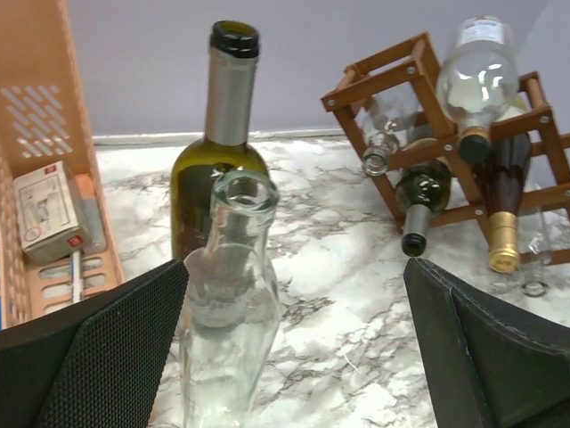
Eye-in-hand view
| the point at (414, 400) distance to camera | 15in. |
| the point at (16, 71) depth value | 16in. |
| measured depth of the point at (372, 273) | 19in. |
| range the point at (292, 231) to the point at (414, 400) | 10in. |
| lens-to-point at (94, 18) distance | 19in. |
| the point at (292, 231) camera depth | 21in. |
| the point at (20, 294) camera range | 14in. |
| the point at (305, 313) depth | 17in. |
